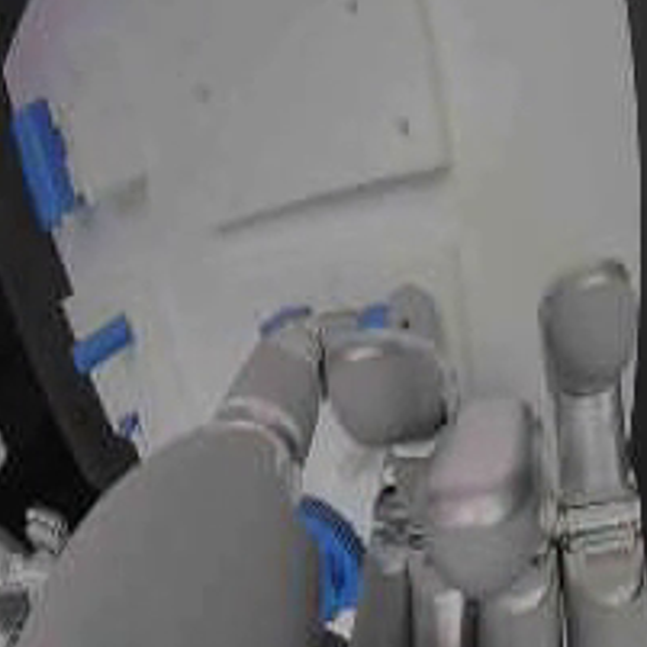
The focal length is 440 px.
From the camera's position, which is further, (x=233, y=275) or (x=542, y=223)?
(x=233, y=275)

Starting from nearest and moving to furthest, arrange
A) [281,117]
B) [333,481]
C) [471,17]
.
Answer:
[471,17] → [281,117] → [333,481]

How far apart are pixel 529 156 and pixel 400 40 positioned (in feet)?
0.16

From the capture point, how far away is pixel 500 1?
0.11 metres

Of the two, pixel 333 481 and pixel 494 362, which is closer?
pixel 494 362

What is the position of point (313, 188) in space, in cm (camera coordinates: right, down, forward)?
(-0.4, -4.2, 17.0)

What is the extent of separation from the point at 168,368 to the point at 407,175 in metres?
0.20

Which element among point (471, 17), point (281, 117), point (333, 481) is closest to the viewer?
point (471, 17)

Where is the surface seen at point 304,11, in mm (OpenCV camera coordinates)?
(-7, -89, 144)

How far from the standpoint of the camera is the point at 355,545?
0.23 meters

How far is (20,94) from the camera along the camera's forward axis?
0.965 ft

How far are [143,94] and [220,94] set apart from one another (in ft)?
0.19

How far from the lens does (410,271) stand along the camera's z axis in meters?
0.16

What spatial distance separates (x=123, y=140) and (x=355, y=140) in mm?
147

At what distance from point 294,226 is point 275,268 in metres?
0.02

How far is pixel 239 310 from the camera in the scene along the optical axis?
22.4 cm

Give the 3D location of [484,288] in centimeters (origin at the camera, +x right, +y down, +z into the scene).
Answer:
(5.5, -1.1, 14.7)

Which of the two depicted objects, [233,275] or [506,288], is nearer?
[506,288]

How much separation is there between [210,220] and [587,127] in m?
0.16

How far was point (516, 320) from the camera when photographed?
144mm

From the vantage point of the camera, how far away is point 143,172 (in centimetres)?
22.9

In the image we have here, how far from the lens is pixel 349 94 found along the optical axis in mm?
147

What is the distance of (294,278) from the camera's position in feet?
0.64
